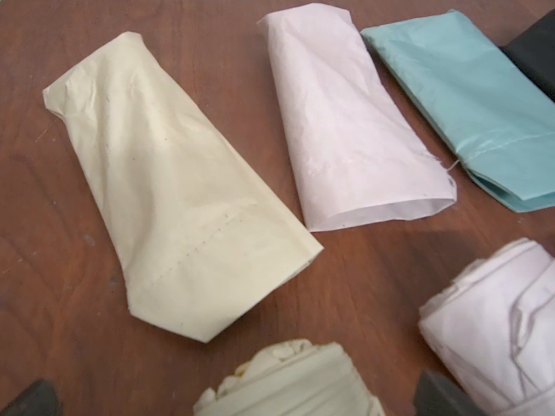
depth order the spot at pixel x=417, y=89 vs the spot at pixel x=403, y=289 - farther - the spot at pixel x=417, y=89
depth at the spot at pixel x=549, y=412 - 13.4cm
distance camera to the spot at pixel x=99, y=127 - 18.9cm
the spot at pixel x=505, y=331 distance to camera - 14.4cm
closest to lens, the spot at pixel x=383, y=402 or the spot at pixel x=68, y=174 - the spot at pixel x=383, y=402
